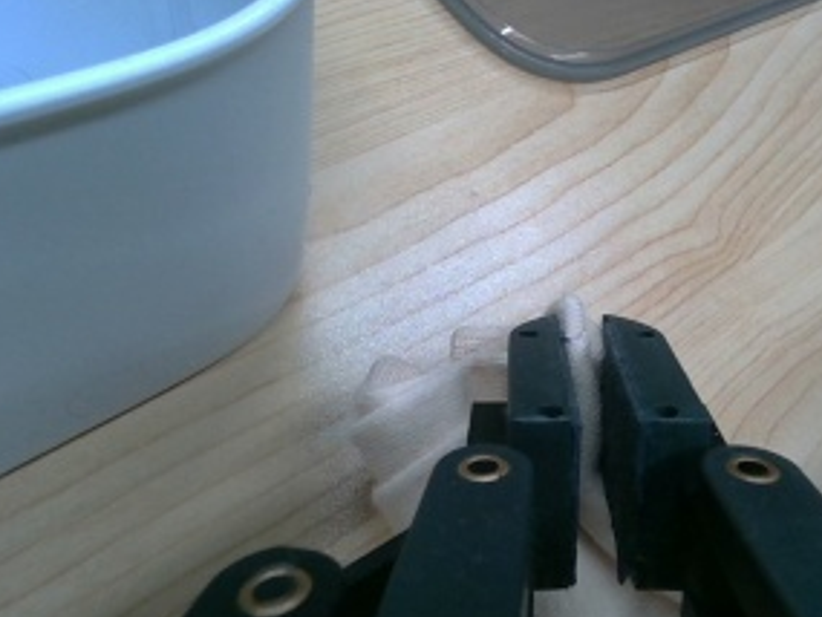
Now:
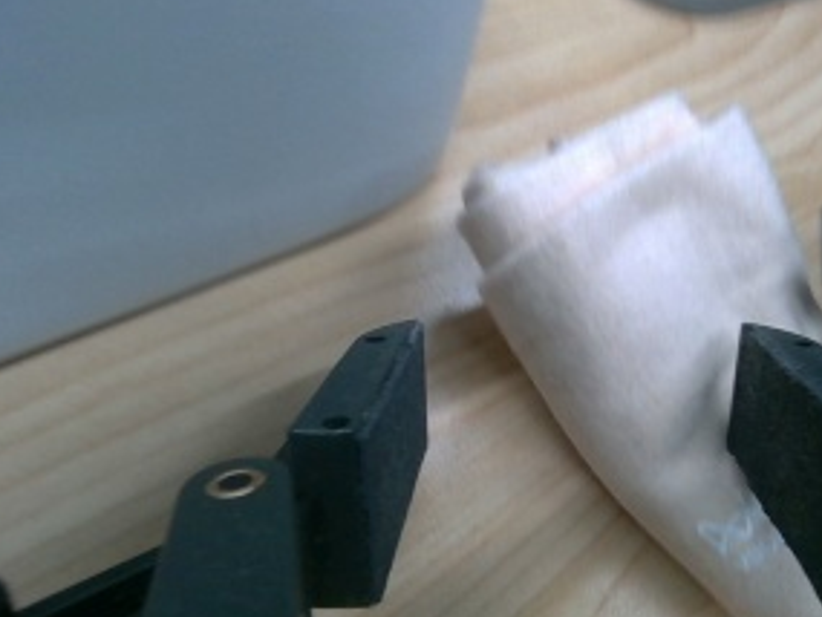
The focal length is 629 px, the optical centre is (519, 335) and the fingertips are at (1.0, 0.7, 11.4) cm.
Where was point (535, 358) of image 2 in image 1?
[393, 517]
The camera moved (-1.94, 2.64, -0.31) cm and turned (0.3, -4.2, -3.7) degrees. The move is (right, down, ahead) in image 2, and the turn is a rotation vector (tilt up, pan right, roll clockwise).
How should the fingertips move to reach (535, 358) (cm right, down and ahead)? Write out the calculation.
In image 1: (393, 517)
Lens distortion: small
Corrected for the turn = (393, 517) rotated by (-0.3, 4.2, 3.7) degrees = (429, 511)
Disparity in y = 511 - 358 = 153 px
Pixels from centre = 511 - 335 = 176 px
Depth = (focal length × move down - pixels from centre × move ahead) / disparity = (629 × 2.64 - 176 × (-0.31)) / 153 = (1660.56 - (-54.56)) / 153 = 1715.12 / 153 = 11.2 cm
Right of the camera = (x - centre x) × depth / focal length = (535 - 519) × 11.2 / 629 = 0.3 cm
Down from the camera = (y - centre y) × depth / focal length = (358 - 335) × 11.2 / 629 = 0.4 cm
Offset = (right, down, depth) - fingertips = (0.3, 0.4, 11.2) - (1.0, 0.7, 11.4) = (-0.7, -0.3, -0.2) cm
Would the fingertips close on that exact spot? yes
